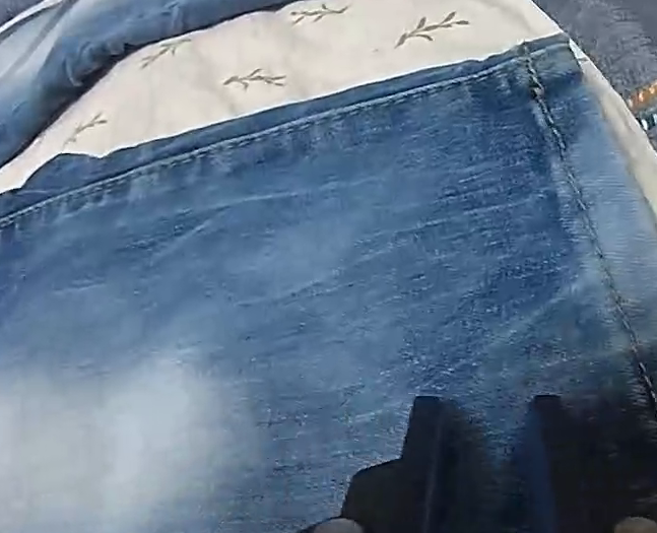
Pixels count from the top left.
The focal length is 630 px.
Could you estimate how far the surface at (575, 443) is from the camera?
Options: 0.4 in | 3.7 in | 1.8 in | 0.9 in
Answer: 3.7 in
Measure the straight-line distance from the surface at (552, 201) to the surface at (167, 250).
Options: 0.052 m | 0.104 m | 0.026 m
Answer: 0.104 m
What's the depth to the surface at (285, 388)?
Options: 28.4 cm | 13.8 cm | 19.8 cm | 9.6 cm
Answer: 13.8 cm
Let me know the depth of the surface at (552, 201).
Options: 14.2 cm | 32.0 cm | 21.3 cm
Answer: 14.2 cm
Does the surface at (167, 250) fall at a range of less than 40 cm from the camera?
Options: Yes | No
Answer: Yes
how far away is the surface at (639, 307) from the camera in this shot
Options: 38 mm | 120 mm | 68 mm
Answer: 120 mm
